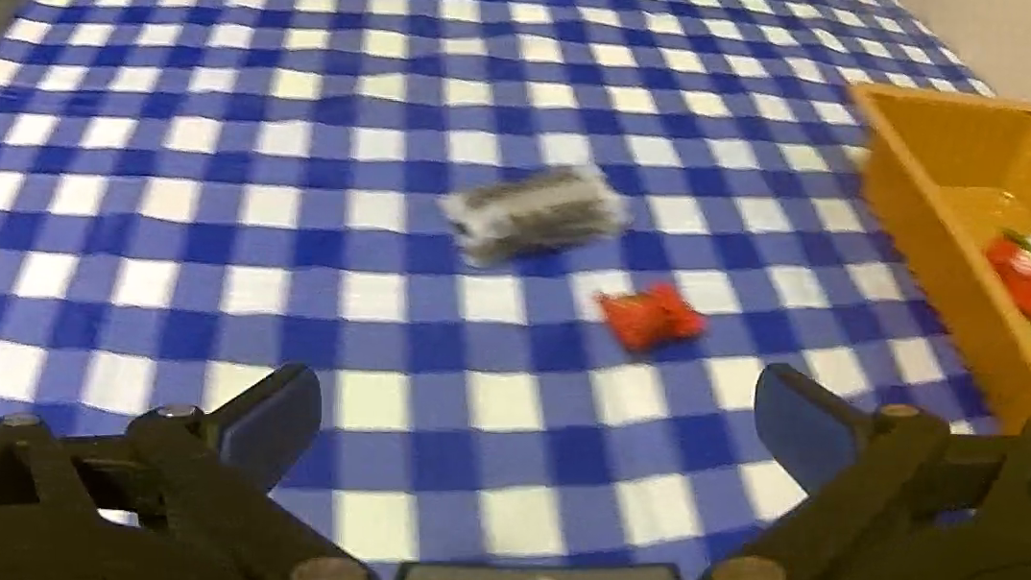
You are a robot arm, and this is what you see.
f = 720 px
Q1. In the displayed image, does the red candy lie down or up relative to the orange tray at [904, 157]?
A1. Down.

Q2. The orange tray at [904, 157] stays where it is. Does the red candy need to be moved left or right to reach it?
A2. Right.

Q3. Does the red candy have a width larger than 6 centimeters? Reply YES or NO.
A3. NO.

